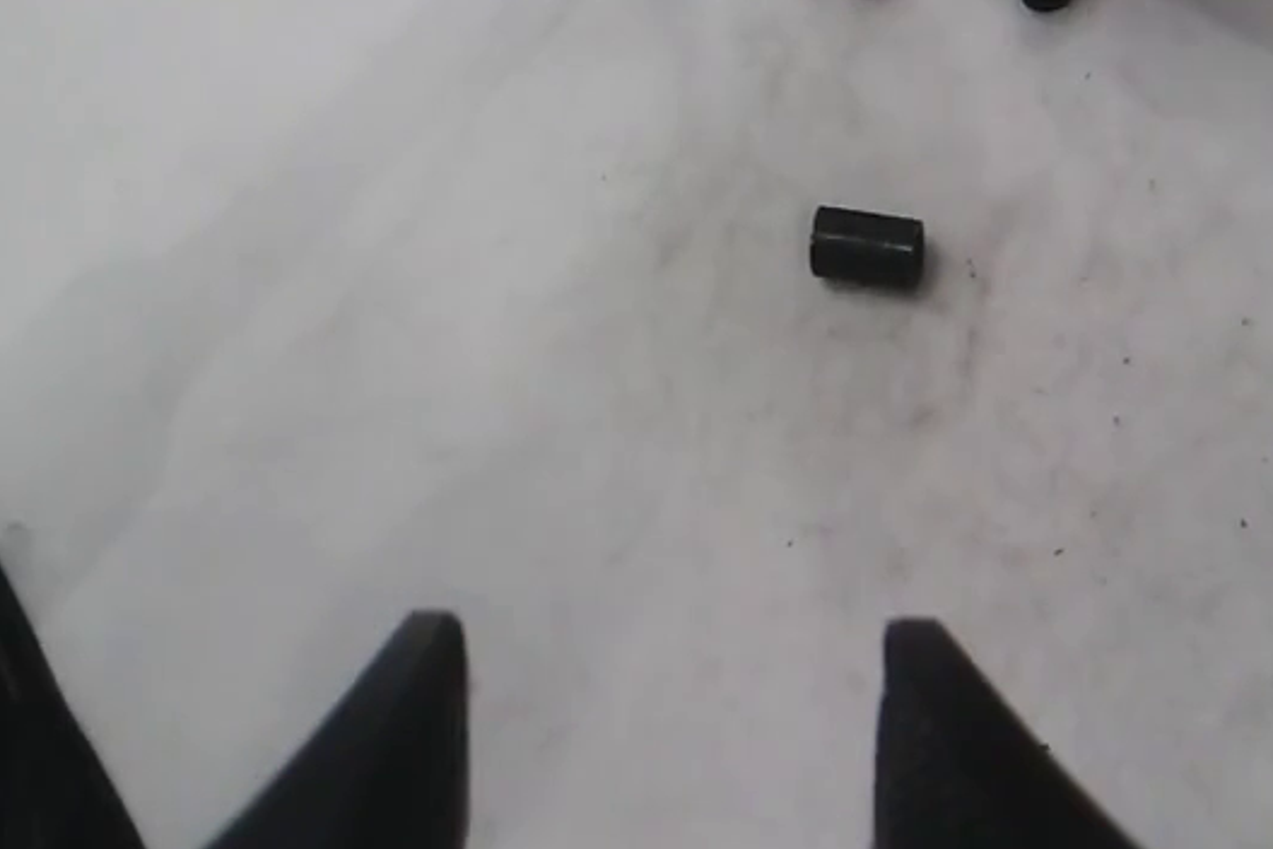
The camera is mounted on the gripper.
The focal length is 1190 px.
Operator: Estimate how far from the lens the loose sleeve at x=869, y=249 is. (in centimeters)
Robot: 31
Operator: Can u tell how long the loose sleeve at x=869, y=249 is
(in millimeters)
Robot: 30
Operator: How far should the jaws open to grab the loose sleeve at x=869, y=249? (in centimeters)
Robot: 2
